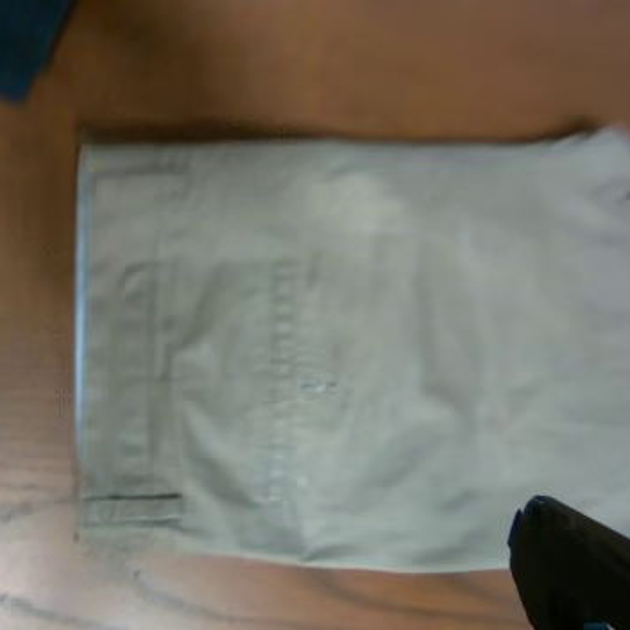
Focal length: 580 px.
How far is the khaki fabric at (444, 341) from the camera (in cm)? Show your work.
Real size ~ 27.5 cm
Endpoints: (438, 145), (451, 569)
Size in pixels = sqrt((451 - 438)**2 + (569 - 145)**2) = 424 px
Depth = focal length * real size / size in pixels = 580 * 27.5 / 424 = 37.6 cm
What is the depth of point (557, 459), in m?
0.402
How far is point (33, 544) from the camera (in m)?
0.303
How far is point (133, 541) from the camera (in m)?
0.317
